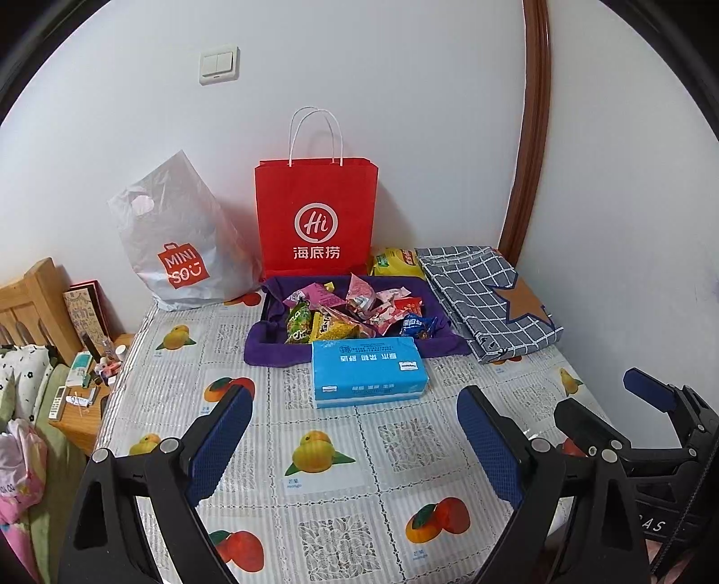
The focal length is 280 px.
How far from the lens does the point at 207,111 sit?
41.6 cm

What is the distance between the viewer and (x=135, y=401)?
32.8cm

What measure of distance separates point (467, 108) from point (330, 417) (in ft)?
2.45

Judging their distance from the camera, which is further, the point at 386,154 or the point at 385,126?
the point at 386,154

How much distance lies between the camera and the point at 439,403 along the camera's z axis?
0.39 m

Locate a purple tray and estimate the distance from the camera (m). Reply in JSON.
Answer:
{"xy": [265, 348], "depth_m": 0.412}

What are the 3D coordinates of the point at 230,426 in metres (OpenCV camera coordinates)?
(-0.046, 0.043, 0.090)

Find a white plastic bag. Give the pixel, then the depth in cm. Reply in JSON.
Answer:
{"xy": [180, 243], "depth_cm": 42.2}

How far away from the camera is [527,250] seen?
69.8 cm

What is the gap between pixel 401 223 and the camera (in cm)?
68.3

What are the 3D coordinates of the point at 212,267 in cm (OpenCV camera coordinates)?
(-27.2, -8.6, 47.7)

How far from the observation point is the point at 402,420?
36.7 centimetres

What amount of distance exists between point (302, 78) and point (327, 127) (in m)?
0.13

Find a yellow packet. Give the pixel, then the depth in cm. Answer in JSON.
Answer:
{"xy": [396, 263], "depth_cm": 64.0}

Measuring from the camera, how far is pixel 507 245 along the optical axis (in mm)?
743

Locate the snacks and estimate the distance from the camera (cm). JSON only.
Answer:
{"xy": [355, 312], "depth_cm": 50.2}

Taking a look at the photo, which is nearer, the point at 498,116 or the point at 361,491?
the point at 361,491

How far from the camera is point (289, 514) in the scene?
0.25 m

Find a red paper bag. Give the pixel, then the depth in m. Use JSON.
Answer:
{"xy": [317, 216], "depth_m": 0.509}

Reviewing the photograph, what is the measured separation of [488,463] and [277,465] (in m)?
0.29

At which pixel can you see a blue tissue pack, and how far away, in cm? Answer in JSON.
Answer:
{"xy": [369, 371], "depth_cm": 36.1}

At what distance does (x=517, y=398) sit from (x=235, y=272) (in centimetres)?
58.3

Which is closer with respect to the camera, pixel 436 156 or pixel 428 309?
pixel 428 309
